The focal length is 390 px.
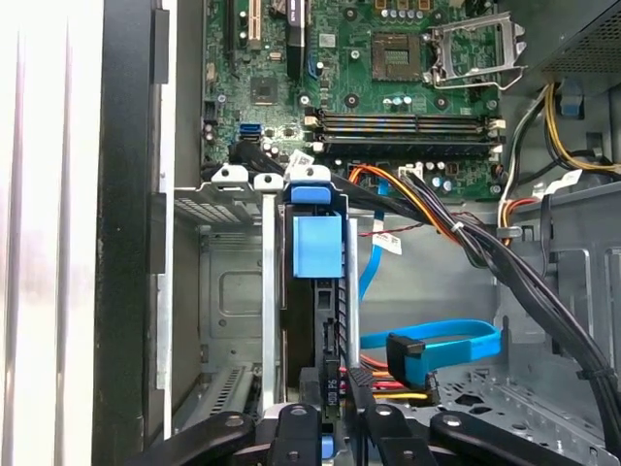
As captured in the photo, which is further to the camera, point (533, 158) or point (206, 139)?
point (533, 158)

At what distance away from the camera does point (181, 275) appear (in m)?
0.26

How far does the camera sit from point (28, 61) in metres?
0.32

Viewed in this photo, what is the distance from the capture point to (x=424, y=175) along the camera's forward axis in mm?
310

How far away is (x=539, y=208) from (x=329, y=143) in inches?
6.03

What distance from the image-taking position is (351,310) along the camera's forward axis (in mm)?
172

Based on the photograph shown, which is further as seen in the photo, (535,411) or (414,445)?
(535,411)

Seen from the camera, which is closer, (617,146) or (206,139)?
(206,139)

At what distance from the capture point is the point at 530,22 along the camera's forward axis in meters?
0.29

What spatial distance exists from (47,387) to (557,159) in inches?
17.29

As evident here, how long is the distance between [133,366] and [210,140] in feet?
0.65

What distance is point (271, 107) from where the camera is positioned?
30.9 cm

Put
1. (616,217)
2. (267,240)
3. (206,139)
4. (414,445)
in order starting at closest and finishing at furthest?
(414,445) → (267,240) → (616,217) → (206,139)

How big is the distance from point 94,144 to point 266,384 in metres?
0.27

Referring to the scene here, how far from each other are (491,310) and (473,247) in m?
0.10

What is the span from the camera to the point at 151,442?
0.472ft

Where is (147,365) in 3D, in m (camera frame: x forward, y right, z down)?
(0.144, -0.061, 0.048)

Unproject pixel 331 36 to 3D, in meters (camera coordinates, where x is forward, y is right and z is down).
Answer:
(0.317, 0.019, -0.168)

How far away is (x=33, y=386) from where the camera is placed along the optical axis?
0.991 feet

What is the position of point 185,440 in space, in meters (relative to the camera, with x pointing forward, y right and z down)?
(0.096, -0.031, 0.050)

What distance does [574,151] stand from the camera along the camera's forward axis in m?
0.33

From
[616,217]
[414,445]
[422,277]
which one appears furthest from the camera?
[422,277]

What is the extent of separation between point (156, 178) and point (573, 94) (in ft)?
1.18
